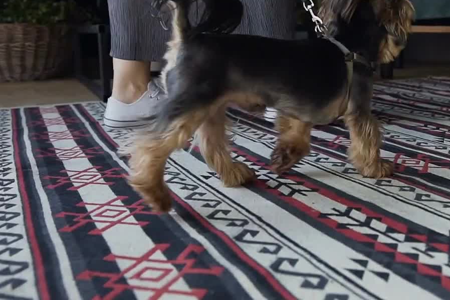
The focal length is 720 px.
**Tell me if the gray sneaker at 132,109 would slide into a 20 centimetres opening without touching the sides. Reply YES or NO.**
YES

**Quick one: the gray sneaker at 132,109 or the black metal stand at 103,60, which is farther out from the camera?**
the black metal stand

